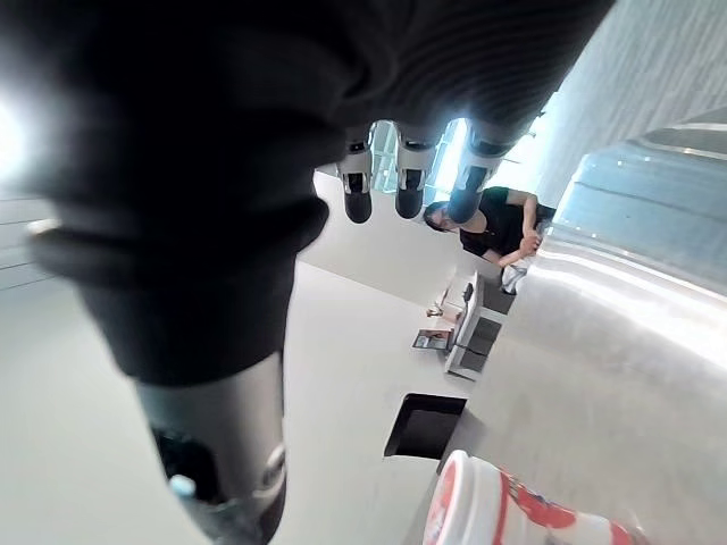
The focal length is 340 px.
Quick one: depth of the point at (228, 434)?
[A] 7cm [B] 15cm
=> A
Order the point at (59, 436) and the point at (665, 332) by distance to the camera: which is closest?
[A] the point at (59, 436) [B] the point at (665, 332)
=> B
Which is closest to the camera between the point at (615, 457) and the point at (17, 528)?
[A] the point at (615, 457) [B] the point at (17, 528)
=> A
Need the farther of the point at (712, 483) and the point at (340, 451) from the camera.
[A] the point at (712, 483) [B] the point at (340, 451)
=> B
